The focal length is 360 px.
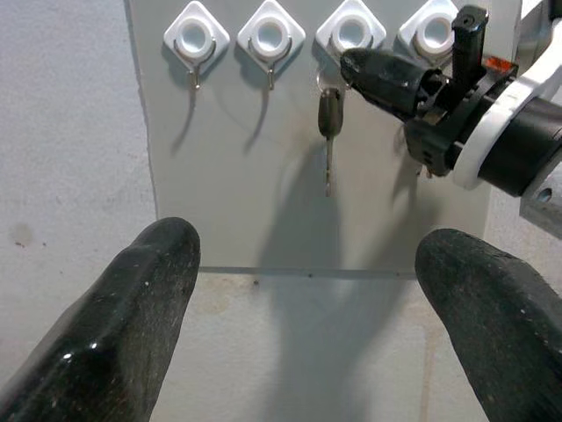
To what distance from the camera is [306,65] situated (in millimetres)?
280

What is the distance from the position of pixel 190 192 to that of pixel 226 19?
5.67 inches

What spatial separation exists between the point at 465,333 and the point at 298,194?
239 millimetres

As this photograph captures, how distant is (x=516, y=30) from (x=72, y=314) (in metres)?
0.33

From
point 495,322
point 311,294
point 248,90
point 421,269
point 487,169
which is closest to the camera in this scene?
point 495,322

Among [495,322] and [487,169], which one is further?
[487,169]

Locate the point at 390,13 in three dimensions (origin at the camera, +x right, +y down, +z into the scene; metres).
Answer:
(0.080, -0.149, 0.264)

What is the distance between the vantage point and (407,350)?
14.11 inches

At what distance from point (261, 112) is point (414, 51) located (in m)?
0.13

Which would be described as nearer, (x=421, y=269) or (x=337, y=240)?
(x=421, y=269)

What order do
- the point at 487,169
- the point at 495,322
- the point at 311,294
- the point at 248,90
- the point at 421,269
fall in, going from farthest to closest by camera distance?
1. the point at 311,294
2. the point at 248,90
3. the point at 487,169
4. the point at 421,269
5. the point at 495,322

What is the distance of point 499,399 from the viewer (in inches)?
2.69

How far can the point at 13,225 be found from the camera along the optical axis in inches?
13.57

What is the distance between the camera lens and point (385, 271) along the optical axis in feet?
1.08

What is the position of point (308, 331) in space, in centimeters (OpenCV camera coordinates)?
(2.5, 11.9, 35.8)

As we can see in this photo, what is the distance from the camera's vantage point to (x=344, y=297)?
1.126 feet

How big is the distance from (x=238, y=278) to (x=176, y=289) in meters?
0.27

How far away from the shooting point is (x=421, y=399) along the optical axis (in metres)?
0.38

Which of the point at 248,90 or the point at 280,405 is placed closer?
the point at 248,90

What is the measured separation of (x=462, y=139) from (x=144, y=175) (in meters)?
0.26

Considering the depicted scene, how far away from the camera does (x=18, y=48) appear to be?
0.967 feet

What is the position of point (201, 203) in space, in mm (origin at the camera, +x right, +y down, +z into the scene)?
(-74, -8, 322)

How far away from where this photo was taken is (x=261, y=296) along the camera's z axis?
0.35 metres
